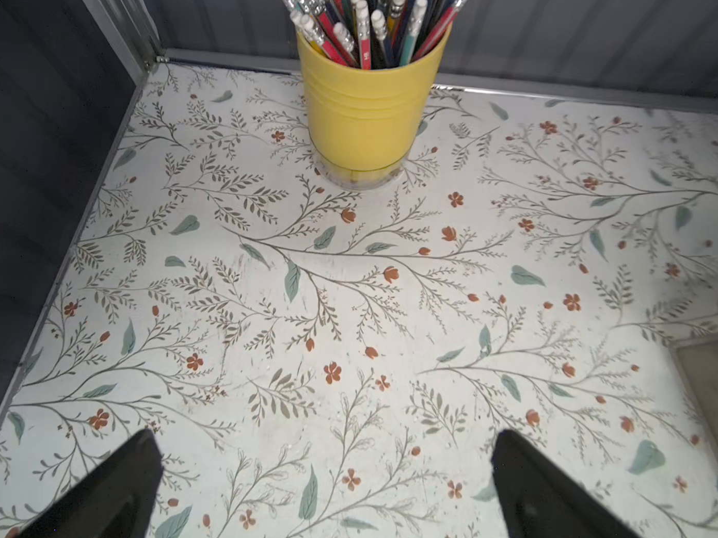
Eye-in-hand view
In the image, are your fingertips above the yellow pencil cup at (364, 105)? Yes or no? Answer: no
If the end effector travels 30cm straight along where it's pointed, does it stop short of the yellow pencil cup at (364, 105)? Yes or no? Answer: no
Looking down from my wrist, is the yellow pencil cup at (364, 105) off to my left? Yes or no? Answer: no
